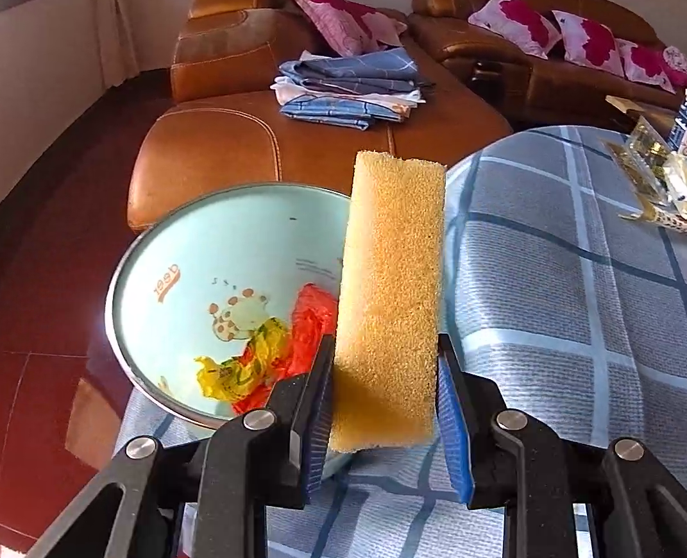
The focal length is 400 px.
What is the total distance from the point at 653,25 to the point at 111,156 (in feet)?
13.153

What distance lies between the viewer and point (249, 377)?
380mm

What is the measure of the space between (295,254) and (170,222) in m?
0.127

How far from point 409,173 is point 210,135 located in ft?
2.869

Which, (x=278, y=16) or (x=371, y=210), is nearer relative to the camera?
(x=371, y=210)

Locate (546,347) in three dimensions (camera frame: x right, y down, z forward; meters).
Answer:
(0.113, 0.041, 0.201)

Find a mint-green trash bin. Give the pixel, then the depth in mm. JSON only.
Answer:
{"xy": [172, 277], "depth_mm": 319}

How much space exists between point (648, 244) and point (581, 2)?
106.13 inches

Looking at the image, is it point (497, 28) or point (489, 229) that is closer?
point (489, 229)

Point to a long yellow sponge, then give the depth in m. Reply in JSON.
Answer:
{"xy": [390, 290], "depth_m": 0.112}

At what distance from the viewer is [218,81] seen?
40.59 inches

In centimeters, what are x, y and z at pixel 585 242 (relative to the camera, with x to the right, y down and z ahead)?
(19.5, -2.7, 27.8)

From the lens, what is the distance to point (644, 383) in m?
0.178

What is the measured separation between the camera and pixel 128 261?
0.856 ft

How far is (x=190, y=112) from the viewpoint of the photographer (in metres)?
0.942

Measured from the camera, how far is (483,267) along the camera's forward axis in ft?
0.816

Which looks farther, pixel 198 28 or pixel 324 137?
pixel 198 28

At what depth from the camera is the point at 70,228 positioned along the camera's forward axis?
1237 mm

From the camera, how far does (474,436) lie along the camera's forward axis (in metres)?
0.076
